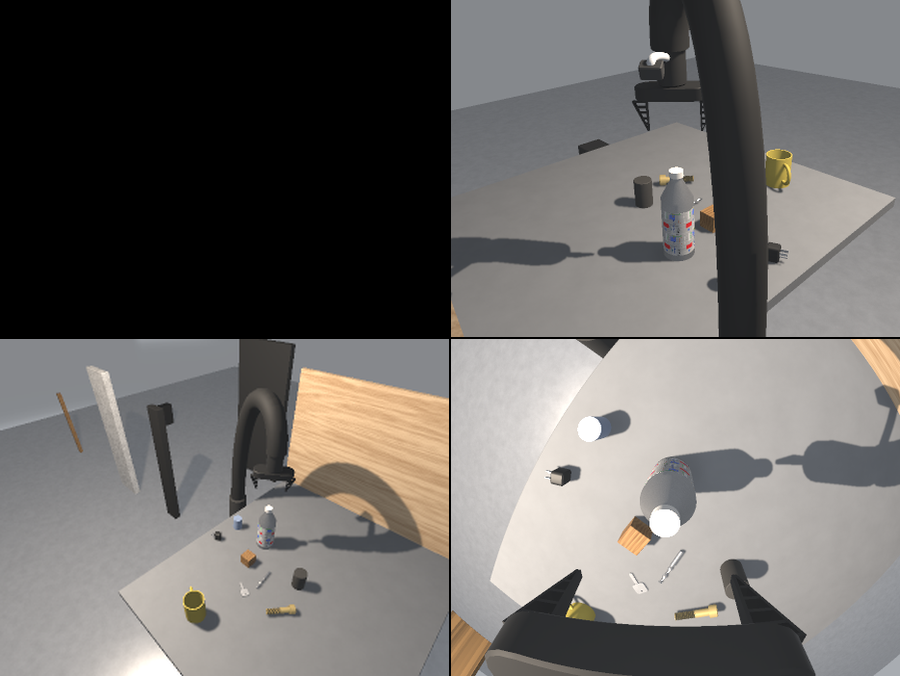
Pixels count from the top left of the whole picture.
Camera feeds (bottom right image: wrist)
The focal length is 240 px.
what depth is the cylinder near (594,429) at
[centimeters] Its depth is about 34.2 centimeters.
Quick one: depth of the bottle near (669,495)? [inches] About 10.1 inches.
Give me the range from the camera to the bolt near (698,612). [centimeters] Looks like 51.1 centimeters.
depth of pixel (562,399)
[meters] Maybe 1.099 meters.
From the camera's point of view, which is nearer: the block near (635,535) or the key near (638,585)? The block.
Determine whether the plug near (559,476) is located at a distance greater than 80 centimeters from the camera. nope
